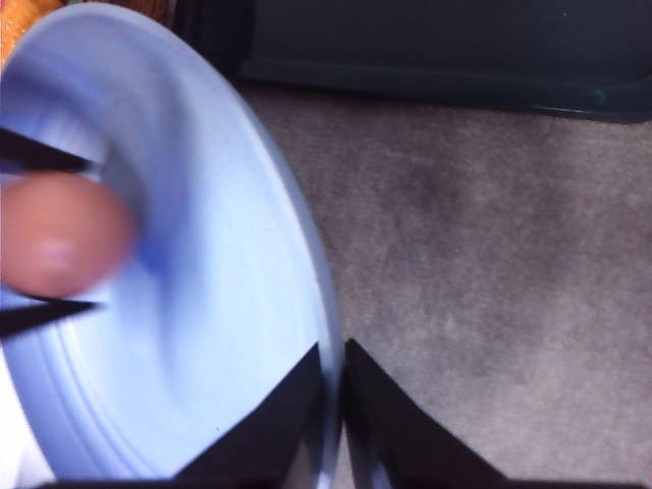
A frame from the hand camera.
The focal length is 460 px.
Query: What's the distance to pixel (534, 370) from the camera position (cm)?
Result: 17.1cm
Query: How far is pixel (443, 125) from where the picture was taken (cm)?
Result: 19.2cm
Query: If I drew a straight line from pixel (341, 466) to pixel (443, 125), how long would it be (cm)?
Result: 16.1cm
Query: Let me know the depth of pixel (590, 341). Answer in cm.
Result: 16.2cm
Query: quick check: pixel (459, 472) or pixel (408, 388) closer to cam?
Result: Pixel (459, 472)
